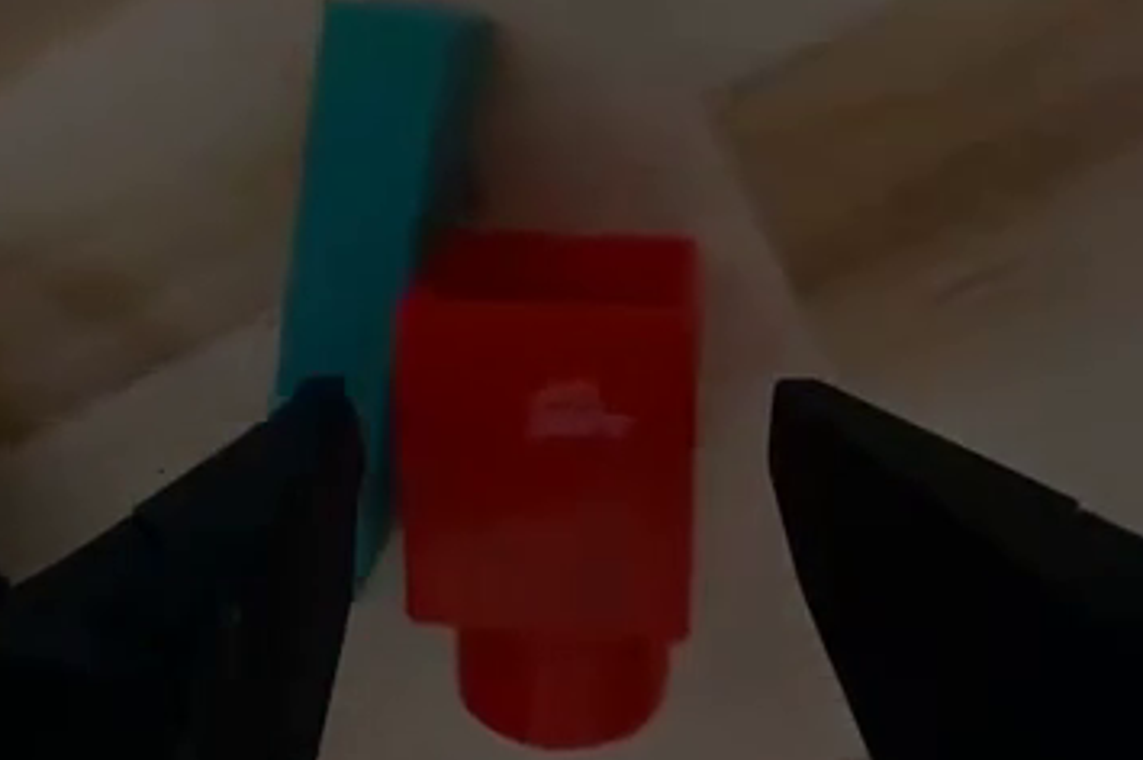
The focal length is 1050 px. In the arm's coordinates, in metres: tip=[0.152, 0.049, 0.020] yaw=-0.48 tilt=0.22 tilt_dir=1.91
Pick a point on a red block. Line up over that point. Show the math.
Red block: at (548, 320)
Spot straight below the gripper: (577, 419)
Gap right in the picture ≈ -0.002 m
Gap up in the picture ≈ 0.011 m
Picture right, in the arm's axes = (cos(yaw), sin(yaw)) = (cos(-0.48), sin(-0.48)) = (0.887, -0.462)
Picture up, in the arm's axes = (-sin(yaw), cos(yaw)) = (0.462, 0.887)
Move = gap right × picture right + gap up × picture up = -0.002 × (0.887, -0.462) + 0.011 × (0.462, 0.887) = (0.003, 0.011) m
Target = tip + move = (0.152, 0.049) + (0.003, 0.011) = (0.155, 0.060) m
Distance to move = √(0.003² + 0.011²) = 0.011 m
Lined up before the move (within 0.02 m)? 0.011 < 0.02, so yes
